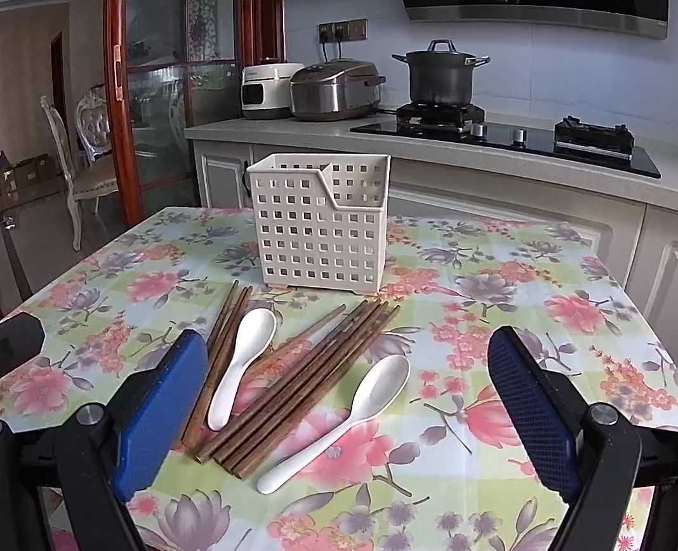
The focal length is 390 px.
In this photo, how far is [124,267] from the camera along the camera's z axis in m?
0.530

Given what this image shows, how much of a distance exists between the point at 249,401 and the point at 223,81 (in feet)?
5.726

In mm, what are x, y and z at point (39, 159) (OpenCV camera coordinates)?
(-4450, -1551, 4347)

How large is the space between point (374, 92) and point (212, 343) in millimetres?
1215

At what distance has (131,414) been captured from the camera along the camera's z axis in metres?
0.078

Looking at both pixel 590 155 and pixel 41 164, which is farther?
pixel 41 164

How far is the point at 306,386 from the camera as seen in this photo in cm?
32.1

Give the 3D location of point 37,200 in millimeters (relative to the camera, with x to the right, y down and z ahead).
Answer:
(-3657, -774, 3632)

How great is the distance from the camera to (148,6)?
1188mm

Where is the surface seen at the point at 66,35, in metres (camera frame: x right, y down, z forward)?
(-3.584, -2.957, 3.421)

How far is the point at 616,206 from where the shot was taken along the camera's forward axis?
0.626 m

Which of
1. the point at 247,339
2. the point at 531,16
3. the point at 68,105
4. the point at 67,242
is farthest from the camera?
the point at 68,105

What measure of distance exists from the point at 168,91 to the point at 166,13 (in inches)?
13.98

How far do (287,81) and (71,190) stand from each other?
1.853 meters

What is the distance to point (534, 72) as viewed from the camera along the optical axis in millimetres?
1066

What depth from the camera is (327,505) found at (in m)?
0.228

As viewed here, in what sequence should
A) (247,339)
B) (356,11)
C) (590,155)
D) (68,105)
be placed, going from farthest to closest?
(68,105)
(356,11)
(590,155)
(247,339)

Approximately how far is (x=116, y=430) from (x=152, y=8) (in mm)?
1750

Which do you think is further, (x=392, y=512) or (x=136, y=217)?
(x=136, y=217)

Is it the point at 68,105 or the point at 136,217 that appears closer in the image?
the point at 136,217

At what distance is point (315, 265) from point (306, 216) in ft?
0.197

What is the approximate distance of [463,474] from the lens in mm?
241

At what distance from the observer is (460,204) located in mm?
855
